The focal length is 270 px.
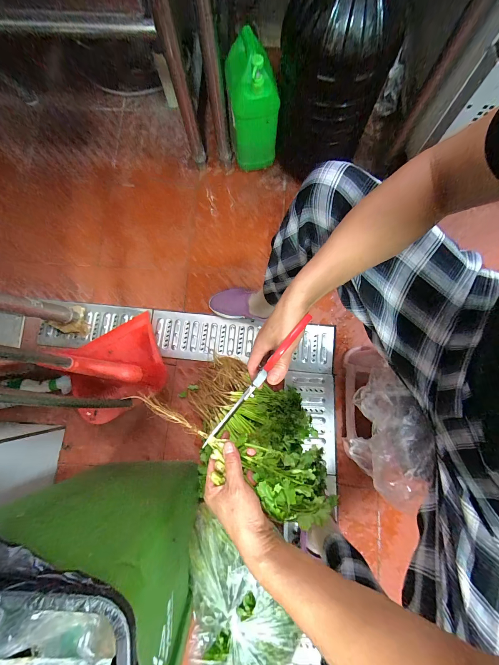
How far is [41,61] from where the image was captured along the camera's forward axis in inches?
27.97

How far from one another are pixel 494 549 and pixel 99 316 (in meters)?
0.996

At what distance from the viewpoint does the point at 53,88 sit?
2.576ft

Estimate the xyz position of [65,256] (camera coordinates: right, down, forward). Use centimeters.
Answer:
(-59.7, -24.7, 86.1)

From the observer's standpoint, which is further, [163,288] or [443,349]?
[163,288]

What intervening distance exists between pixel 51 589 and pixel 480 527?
1.580 feet

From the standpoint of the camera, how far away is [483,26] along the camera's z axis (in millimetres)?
484

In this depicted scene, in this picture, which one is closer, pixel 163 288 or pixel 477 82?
pixel 477 82

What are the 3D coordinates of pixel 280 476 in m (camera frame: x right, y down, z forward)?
(0.043, 0.204, 0.375)

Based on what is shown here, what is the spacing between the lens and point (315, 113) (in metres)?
0.756

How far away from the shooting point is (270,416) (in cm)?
68.5

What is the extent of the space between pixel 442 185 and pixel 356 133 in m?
0.735

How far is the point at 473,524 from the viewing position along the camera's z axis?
1.146ft

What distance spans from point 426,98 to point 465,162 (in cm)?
55.9

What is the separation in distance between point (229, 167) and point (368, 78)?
463 mm

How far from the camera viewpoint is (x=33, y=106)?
825 millimetres

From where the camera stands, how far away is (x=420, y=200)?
12.07 inches

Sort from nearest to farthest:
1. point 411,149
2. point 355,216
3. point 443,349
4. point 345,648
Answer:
point 345,648 → point 355,216 → point 443,349 → point 411,149

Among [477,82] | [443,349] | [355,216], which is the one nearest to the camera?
[355,216]

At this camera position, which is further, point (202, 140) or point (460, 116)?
point (202, 140)

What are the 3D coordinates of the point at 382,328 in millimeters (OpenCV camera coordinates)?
(209, -7, 418)

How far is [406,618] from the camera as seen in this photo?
0.247 metres

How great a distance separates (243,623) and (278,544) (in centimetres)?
40.4
